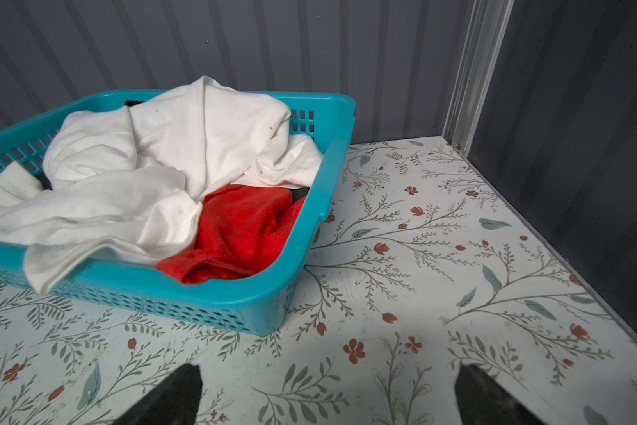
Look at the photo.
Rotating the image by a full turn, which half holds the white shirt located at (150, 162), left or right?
Left
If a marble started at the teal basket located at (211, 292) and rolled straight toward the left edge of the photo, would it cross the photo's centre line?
No
